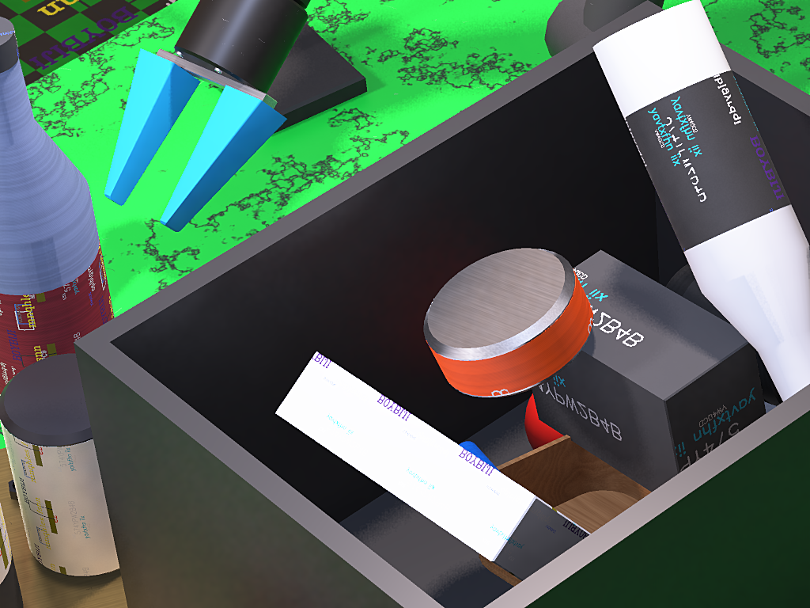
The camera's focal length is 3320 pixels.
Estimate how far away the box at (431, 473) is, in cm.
166.0
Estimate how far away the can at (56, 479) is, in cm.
189.1
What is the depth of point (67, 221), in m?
1.806
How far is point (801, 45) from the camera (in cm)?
217.8
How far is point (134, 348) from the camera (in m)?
1.695
